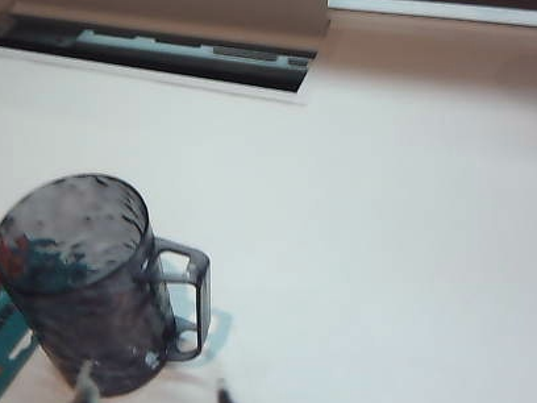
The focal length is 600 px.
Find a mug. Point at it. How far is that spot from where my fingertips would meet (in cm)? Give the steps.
Where the fingertips would meet: pixel (154, 398), depth ~ 9.6 cm
Mug: pixel (78, 249), depth ~ 34.2 cm
Ahead = object depth - fingertip depth = 34.2 - 9.6 = 24.6 cm
Right of the fingertips ~ -6.7 cm
Down from the fingertips ~ 1.1 cm
Straight-line distance = sqrt(ahead**2 + right**2 + down**2) = sqrt(24.6**2 + (-6.7)**2 + 1.1**2) = 25.5 cm
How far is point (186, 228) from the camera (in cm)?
41.2
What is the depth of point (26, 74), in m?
0.582
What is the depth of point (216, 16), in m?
0.597
